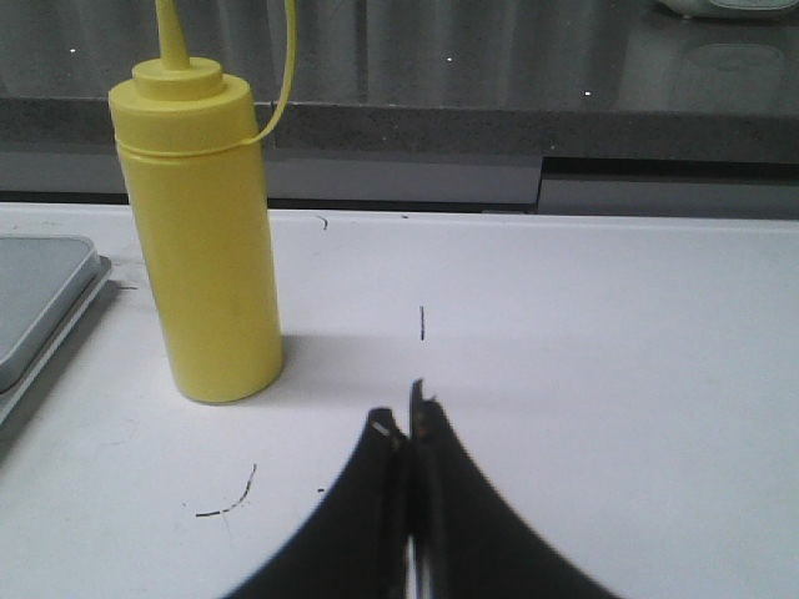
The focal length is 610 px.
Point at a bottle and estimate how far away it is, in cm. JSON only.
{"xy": [184, 115], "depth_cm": 25.3}
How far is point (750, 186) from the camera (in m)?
0.532
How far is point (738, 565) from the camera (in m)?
0.263
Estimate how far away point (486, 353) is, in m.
0.380
